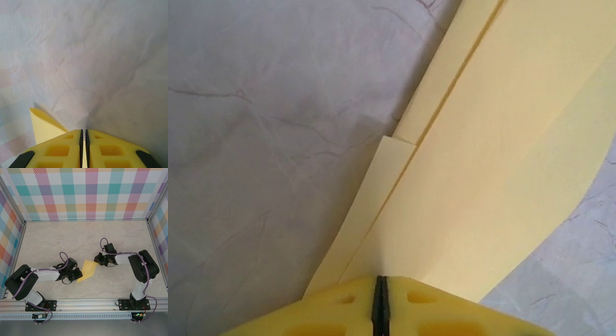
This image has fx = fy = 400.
Give the along-axis distance from the fingertip plane to the yellow paper wedge near column 536, row 134.
=> about 3.6 centimeters
Is the yellow paper wedge near column 536, row 134 left or right of the robot hand?
=> right
I'm the arm. In my wrist camera, how far is the yellow paper wedge near column 536, row 134 above or below where I'm pointing?
=> up: 2.5 centimeters
